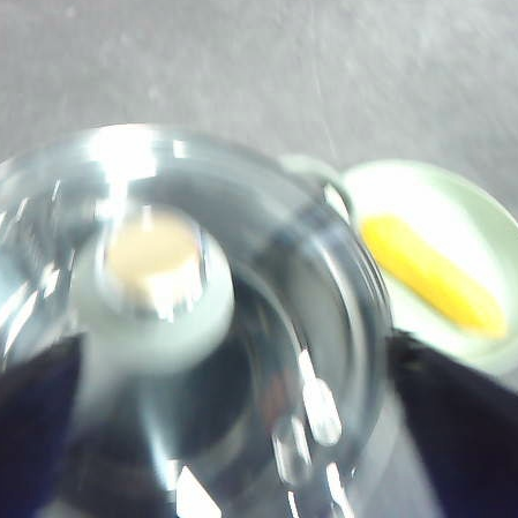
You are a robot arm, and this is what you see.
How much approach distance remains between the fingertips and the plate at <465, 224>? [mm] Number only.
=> 344
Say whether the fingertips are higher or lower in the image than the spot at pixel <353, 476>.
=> higher
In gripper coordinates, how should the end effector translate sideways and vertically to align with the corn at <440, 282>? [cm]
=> right: 16.0 / down: 10.3
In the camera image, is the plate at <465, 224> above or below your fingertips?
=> above
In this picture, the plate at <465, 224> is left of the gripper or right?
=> right
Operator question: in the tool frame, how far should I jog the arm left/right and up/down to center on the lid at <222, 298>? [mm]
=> left: 7 / down: 31
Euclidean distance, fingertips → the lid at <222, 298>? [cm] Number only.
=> 9.5
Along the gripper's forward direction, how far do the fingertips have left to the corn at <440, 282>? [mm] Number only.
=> 262
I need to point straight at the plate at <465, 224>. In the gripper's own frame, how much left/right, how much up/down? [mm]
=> right: 210 / down: 83
